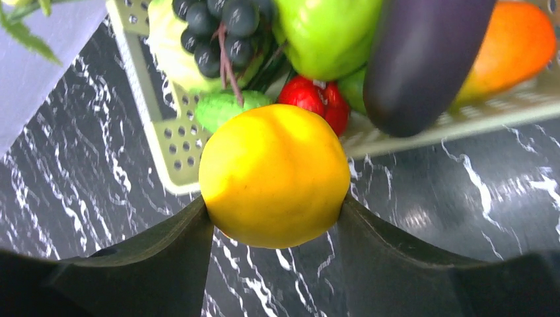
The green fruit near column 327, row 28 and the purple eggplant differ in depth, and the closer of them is the purple eggplant.
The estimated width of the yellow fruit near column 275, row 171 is 2.6 in.
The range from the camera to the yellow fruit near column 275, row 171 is 4.6 in.
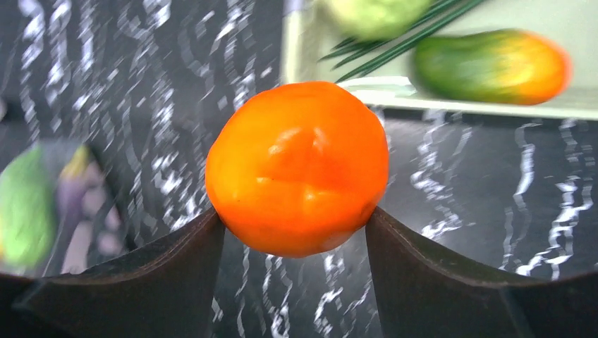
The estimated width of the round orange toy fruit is 2.9 in.
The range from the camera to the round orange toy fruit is 4.4 in.
